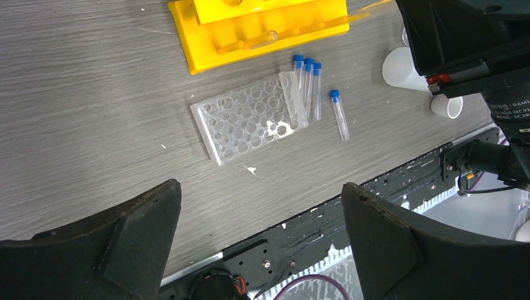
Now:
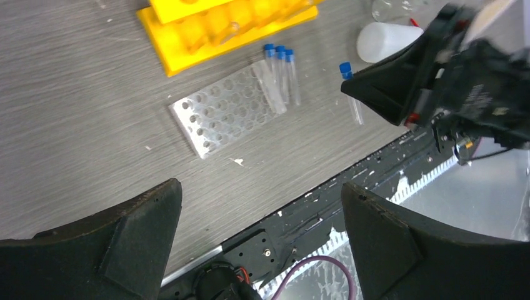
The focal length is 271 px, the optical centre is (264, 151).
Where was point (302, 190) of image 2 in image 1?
[308, 205]
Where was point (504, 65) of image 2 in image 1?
moved
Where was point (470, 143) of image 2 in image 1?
[472, 175]
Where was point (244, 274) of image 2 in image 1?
[241, 283]
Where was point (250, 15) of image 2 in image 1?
[284, 24]
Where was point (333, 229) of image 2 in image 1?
[332, 246]
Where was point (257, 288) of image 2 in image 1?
[252, 298]
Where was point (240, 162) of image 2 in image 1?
[253, 170]
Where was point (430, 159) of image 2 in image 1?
[433, 187]
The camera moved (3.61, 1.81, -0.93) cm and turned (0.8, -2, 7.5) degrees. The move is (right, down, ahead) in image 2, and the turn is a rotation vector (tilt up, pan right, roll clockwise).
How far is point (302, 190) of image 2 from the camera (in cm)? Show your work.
Match in image 1: (308, 205)
Lens distortion: small
Corrected for the turn = (308, 205) rotated by (-0.8, 2, -7.5) degrees = (325, 202)
Parallax in x = 325 − 302 = 23 px
Pixels from centre = 325 − 264 = 61 px
Depth = (focal length × move right − pixels from centre × move ahead) ÷ parallax = (271 × 3.61 − 61 × (-0.93)) ÷ 23 = (978.31 − (-56.73)) ÷ 23 = 1035.04 ÷ 23 = 45.0 cm
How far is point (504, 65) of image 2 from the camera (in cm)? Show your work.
Match in image 1: it moved, so can't triangulate
Depth by eye ≈ 20.4 cm
